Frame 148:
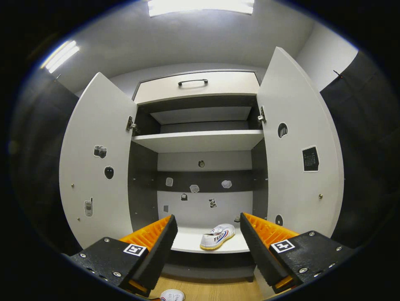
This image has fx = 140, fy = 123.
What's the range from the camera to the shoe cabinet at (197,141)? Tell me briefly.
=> Around 55.4 cm.
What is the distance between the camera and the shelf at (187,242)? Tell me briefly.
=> Roughly 44.8 cm from the viewpoint.
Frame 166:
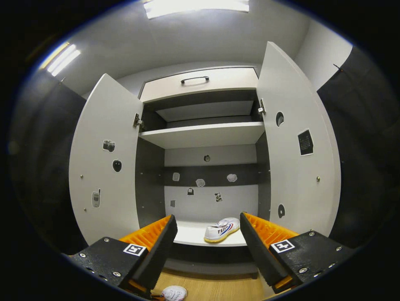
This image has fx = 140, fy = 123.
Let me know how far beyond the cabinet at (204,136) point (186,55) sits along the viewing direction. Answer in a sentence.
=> I'd say 112.0 cm.
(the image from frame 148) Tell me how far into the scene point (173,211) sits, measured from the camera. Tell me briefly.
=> Close to 73.4 cm.
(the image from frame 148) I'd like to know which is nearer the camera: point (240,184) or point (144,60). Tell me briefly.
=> Point (240,184), it seems.
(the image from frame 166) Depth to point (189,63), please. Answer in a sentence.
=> It's 186.8 cm away.
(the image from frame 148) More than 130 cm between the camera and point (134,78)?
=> Yes.
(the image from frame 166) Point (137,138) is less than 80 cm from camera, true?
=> Yes.
